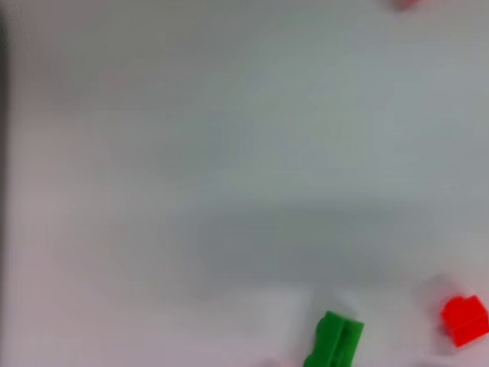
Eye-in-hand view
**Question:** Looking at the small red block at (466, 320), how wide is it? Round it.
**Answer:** 2 cm

